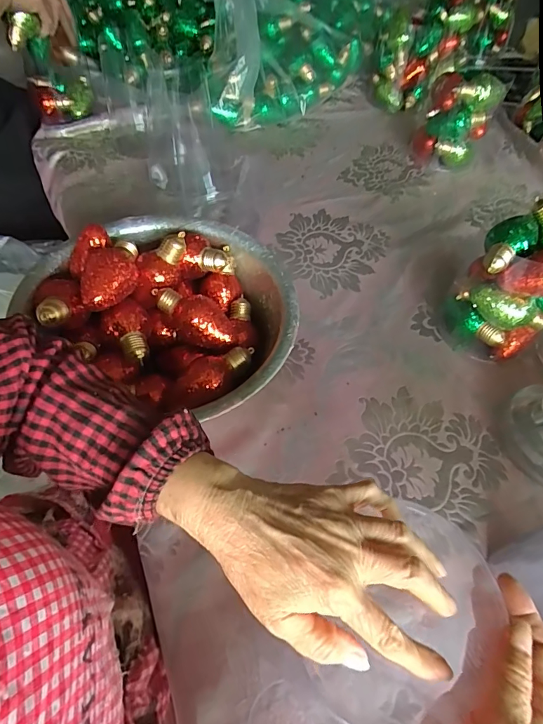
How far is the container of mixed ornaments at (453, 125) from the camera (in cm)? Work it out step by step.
Endpoints: (486, 72), (440, 164)
Physical size ≈ 19.1 cm
Apparent size = √((486 - 440)² + (164 - 72)²) = 103 px
Focal length ≈ 410 px
Distance from the camera = focal length · physical size / apparent size = 410 · 19.1 / 103 = 76.0 cm
